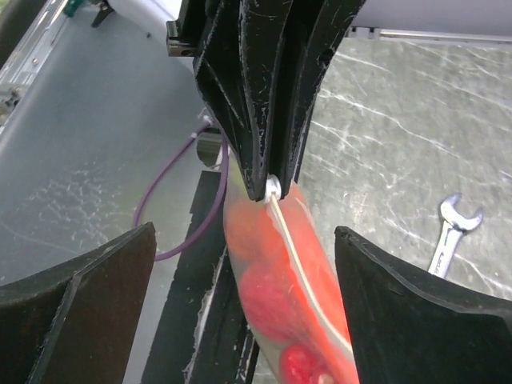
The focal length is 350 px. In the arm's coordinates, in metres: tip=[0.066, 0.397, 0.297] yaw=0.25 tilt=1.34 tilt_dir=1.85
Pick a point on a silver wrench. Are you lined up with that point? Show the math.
Silver wrench: at (458, 224)
Spot straight below the gripper: (283, 316)
Offset right in the image: about 0.212 m
Offset up in the image: about 0.099 m
Image right, in the arm's axes = (cos(yaw), sin(yaw)) = (cos(0.25), sin(0.25)) = (0.969, 0.247)
Image up, in the arm's axes = (-sin(yaw), cos(yaw)) = (-0.247, 0.969)
Move = offset right * image right + offset up * image up = 0.212 * (0.969, 0.247) + 0.099 * (-0.247, 0.969) = (0.181, 0.148) m
Target = tip + move = (0.066, 0.397) + (0.181, 0.148) = (0.247, 0.545) m
Length of the move = sqrt(0.181^2 + 0.148^2) = 0.234 m
Lined up (within 0.02 m)? 0.234 >= 0.02, so no
